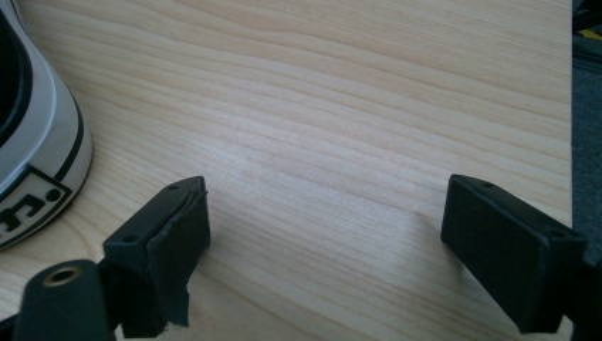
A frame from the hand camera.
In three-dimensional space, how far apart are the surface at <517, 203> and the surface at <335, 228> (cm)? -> 5 centimetres
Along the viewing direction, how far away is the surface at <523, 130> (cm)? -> 13 centimetres
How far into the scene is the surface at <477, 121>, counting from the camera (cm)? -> 13 centimetres
